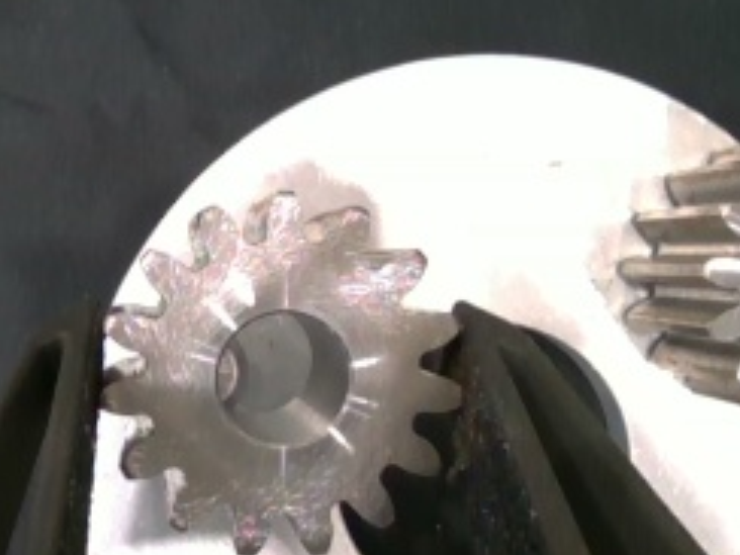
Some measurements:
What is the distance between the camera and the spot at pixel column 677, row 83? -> 18.6 cm
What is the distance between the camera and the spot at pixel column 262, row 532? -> 11.4 cm
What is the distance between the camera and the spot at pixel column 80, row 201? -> 16.3 cm
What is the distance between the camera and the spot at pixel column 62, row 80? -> 16.2 cm
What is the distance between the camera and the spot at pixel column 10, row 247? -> 16.0 cm
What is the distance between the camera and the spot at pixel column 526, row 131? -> 17.2 cm
